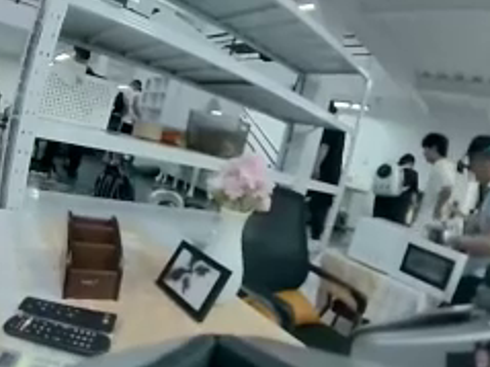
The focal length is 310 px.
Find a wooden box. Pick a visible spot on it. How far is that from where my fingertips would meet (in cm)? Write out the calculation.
Where the fingertips would meet: pixel (225, 326), depth ≈ 11.0 cm
Wooden box: pixel (95, 259), depth ≈ 56.0 cm
Ahead = object depth - fingertip depth = 56.0 - 11.0 = 45.0 cm
Right of the fingertips ≈ -21.4 cm
Down from the fingertips ≈ 9.0 cm
Total distance = √(ahead² + right² + down²) = √(45.0² + (-21.4)² + 9.0²) = 50.6 cm
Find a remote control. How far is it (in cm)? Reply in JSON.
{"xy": [35, 306], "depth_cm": 43.0}
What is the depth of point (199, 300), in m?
0.56
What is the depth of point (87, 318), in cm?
44.0
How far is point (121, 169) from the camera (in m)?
2.53
